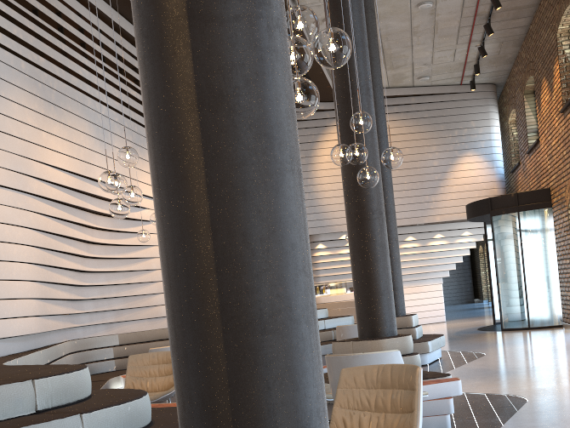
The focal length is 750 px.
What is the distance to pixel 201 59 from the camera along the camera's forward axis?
5.77ft

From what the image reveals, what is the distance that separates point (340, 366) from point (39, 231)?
4414mm

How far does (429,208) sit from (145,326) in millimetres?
10428

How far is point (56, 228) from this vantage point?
8591 millimetres

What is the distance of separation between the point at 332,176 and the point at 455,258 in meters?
4.42

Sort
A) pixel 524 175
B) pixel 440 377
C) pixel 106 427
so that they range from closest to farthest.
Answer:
1. pixel 106 427
2. pixel 440 377
3. pixel 524 175

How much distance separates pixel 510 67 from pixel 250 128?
59.6 feet

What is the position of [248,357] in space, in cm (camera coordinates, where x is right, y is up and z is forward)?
(-8, -33, 169)

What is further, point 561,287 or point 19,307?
point 561,287

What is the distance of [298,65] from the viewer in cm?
321

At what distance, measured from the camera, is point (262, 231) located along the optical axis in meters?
1.73

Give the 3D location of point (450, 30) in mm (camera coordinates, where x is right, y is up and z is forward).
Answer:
(3319, 3636, 15601)

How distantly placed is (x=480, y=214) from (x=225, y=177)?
1476 centimetres

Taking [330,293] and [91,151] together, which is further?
[330,293]

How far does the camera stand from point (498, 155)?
19.9 m

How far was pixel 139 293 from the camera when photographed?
11.1 m

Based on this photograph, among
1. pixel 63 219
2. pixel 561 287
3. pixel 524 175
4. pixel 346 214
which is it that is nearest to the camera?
pixel 346 214

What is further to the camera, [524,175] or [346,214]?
[524,175]

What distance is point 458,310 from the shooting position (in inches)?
1104

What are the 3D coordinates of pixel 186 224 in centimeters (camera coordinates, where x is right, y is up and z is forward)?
(-23, -2, 174)

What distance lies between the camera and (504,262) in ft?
50.1

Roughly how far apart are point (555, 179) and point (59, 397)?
12451 millimetres

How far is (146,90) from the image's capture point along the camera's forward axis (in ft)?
6.06
